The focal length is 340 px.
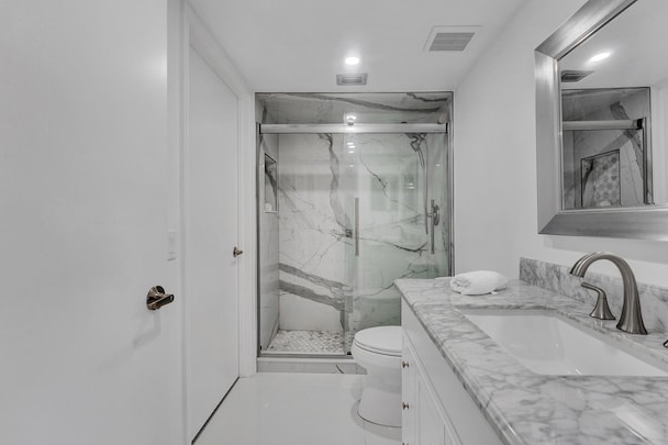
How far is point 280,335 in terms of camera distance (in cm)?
336

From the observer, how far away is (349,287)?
9.01 ft

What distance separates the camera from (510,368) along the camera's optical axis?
67 cm

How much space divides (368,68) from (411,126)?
2.11ft

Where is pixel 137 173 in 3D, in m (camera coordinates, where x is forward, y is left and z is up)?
(0.91, 0.52, 0.13)

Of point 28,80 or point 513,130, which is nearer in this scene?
point 28,80

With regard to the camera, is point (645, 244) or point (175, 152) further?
point (175, 152)

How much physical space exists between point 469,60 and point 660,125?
1.45m

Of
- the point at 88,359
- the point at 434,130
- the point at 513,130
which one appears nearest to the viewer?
the point at 88,359

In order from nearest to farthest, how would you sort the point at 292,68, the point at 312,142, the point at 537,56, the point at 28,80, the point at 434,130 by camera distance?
the point at 28,80, the point at 537,56, the point at 292,68, the point at 434,130, the point at 312,142

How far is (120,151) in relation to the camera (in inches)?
32.7

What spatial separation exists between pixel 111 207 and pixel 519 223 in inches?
66.2

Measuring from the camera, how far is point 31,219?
60cm

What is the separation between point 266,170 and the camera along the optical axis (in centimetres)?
302

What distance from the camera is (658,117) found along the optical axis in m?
0.93

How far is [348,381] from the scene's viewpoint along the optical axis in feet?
8.22

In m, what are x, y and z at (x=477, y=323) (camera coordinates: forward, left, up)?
(1.15, -0.48, -0.34)

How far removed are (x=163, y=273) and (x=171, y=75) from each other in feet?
2.90

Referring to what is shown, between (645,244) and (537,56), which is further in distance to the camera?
(537,56)

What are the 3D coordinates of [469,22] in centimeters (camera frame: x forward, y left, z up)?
(174, -69, 102)

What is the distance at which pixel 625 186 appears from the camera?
104 centimetres

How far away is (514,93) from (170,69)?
161 cm

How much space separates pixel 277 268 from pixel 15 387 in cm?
286
